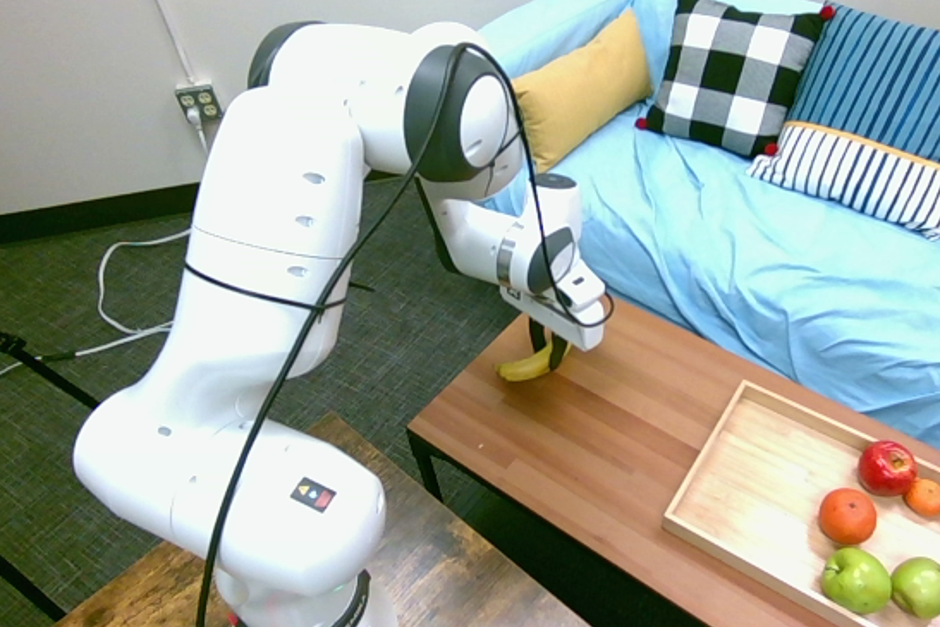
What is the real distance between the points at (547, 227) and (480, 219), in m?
0.094
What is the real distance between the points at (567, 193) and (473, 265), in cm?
16.4
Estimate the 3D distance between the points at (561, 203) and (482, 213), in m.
0.109
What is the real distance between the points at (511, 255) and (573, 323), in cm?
19.4
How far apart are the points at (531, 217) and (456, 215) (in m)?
0.118
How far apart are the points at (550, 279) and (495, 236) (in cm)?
9.3
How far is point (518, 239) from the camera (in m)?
0.915
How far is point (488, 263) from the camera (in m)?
0.927
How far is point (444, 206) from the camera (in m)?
0.833
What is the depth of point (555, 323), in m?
1.093
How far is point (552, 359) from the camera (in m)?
1.159
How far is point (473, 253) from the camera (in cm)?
92.9
